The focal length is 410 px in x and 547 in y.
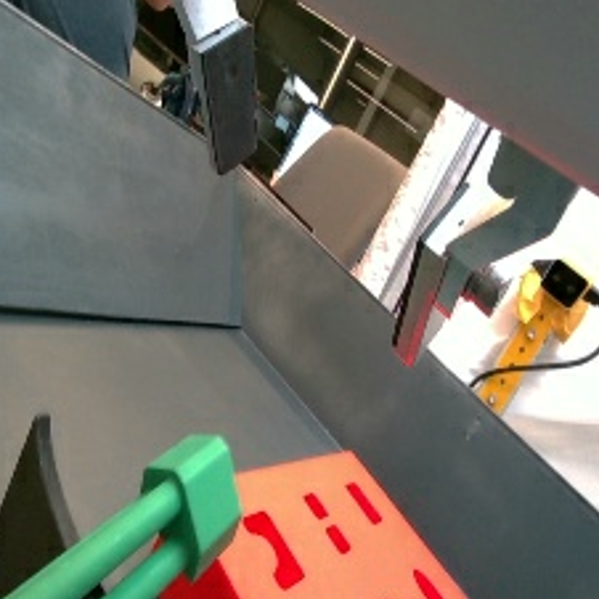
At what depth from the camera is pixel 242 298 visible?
63.4 cm

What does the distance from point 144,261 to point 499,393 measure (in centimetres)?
46.5

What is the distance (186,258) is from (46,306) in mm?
197

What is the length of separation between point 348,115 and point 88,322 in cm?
479.5

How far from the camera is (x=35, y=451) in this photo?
17.2 cm

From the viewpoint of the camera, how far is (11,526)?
0.583ft

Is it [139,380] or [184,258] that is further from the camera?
[184,258]

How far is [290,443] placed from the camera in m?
0.47

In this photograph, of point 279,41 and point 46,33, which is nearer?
point 46,33

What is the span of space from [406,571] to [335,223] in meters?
0.93

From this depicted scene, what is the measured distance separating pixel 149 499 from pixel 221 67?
123 millimetres

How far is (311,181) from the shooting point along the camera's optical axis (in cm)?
133.6

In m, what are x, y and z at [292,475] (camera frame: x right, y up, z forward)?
(-0.005, -0.104, 0.321)

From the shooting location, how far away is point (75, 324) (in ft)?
1.23

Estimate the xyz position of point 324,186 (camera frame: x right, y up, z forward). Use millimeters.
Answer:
(78, 262, 1293)

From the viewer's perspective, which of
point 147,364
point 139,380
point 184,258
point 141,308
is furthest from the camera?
point 184,258

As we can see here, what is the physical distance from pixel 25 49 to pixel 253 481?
0.35 metres

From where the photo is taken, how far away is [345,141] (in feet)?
4.48

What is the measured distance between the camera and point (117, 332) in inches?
16.20

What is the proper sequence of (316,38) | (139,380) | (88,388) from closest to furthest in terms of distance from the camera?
(88,388) → (139,380) → (316,38)

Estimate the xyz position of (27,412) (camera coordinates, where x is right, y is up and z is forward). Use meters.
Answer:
(-0.184, -0.057, 0.275)

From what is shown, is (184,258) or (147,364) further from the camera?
(184,258)

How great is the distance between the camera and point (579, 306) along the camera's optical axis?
1.714ft
